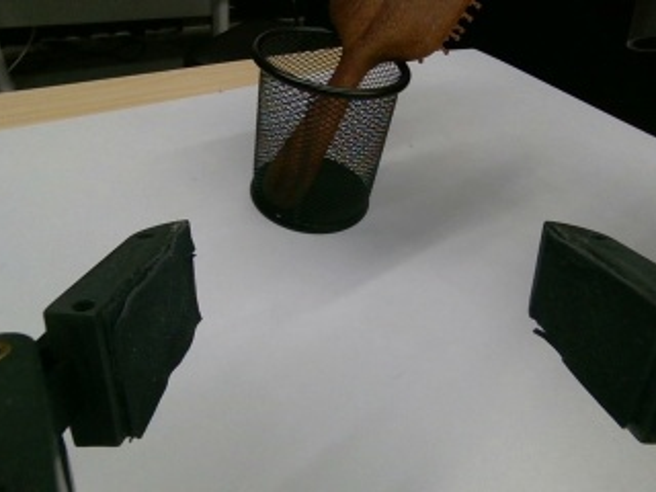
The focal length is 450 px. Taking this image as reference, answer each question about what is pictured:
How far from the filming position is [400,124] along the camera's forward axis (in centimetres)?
41.5

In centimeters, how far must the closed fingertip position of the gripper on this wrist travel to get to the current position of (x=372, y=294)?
15.0

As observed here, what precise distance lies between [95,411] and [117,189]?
0.250 m

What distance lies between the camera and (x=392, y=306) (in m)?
0.254

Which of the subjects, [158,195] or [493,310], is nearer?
[493,310]

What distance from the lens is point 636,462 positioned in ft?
0.679

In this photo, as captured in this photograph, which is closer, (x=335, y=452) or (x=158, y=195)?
(x=335, y=452)

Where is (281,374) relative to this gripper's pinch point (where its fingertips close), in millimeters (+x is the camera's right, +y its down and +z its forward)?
(-34, 59, 101)

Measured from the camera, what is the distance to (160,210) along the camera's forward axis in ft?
0.929

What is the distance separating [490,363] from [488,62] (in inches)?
18.79

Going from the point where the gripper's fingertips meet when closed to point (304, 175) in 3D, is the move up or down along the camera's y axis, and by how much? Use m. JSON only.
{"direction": "up", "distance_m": 0.043}

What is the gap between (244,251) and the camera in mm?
268

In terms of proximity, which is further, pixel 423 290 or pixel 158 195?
pixel 158 195

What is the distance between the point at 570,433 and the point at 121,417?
0.216 meters

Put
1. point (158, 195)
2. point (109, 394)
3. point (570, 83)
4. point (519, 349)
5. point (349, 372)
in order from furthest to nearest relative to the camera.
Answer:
point (570, 83) > point (158, 195) > point (519, 349) > point (349, 372) > point (109, 394)

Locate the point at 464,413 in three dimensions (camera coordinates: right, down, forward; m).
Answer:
(0.066, 0.080, 0.212)

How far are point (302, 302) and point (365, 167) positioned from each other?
91mm

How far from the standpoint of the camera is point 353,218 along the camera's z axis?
29.7 centimetres

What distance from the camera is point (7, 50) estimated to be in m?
1.606

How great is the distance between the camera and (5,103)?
37.7 centimetres

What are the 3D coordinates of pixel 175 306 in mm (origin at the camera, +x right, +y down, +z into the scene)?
(-30, 12, 88)

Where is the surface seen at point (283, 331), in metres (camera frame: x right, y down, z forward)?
(-0.023, 0.044, 0.231)

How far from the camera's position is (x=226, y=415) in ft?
0.639

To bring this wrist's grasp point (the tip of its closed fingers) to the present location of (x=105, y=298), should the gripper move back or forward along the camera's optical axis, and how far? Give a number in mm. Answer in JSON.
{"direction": "back", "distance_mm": 42}

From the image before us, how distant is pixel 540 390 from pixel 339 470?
0.377 feet

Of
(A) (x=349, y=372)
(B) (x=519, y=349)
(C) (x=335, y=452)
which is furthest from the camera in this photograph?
(B) (x=519, y=349)

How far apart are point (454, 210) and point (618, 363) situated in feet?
0.866
